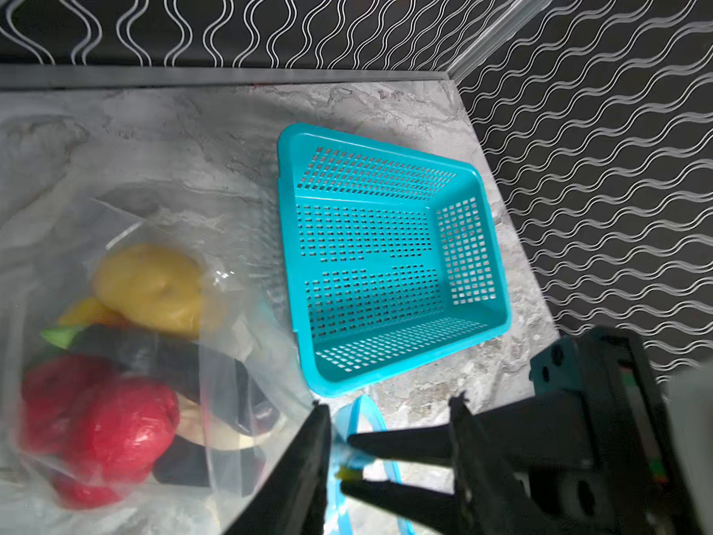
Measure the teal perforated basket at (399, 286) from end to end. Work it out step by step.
Actual span ≈ 26.2 cm
Edge pixels: (367, 139), (411, 369)
Apparent span = √((411 - 367)² + (369 - 139)²) = 234 px
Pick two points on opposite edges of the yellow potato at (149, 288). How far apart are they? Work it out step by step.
Actual span ≈ 6.6 cm
Edge pixels: (141, 325), (160, 246)
Apparent span = √((160 - 141)² + (325 - 246)²) = 81 px
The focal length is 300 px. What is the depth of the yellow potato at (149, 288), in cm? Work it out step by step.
Depth = focal length · actual span / apparent span = 300 · 6.6 / 81 = 24.4 cm
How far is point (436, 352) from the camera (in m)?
0.363
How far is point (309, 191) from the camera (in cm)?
41.1
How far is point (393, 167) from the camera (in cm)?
42.4
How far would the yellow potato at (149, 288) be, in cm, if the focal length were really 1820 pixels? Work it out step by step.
Depth = focal length · actual span / apparent span = 1820 · 6.6 / 81 = 148.3 cm
